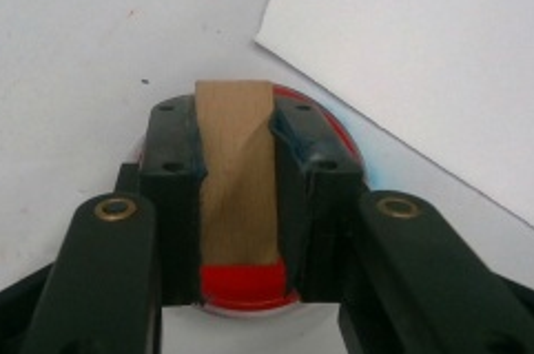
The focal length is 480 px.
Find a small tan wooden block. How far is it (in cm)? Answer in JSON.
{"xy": [233, 102], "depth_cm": 10.0}
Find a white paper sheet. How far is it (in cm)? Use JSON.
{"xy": [490, 40], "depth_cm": 18.1}
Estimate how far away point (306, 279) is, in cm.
8.7
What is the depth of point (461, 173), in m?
0.169
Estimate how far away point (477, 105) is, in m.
0.175
